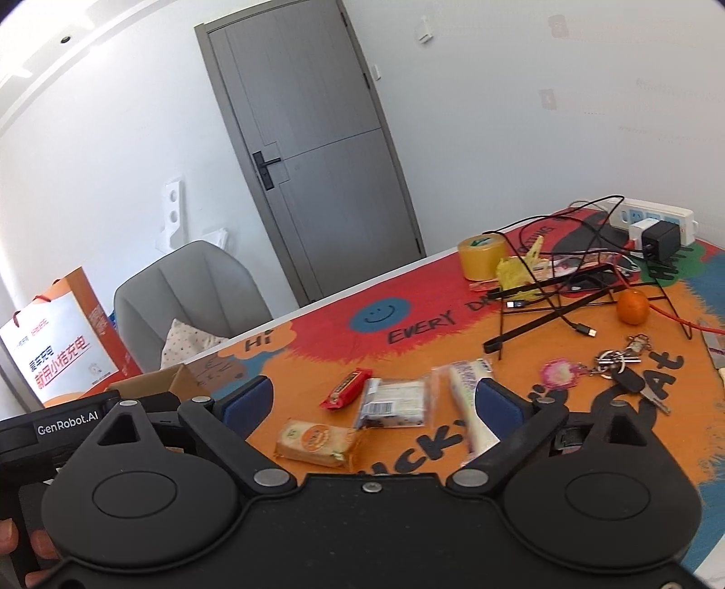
> Which of the surface at 376,201 and the surface at 269,146 is the camera farther from?
surface at 376,201
> Report the depth value at the surface at 263,258. Give it in metres. Just the number.
1.92
> From where this photo was taken, how far away is the surface at 136,54, in metres? Just the number.
1.23
> Need depth of the surface at 606,167 from the camera. Give it in metres. Just the number.
0.56
> Along the viewing direction, how far away is the surface at 562,388, in metres? Just the number.
0.27
> Between the surface at 606,167 and the surface at 376,201, what's the distance, in metres? Just the number.
1.52
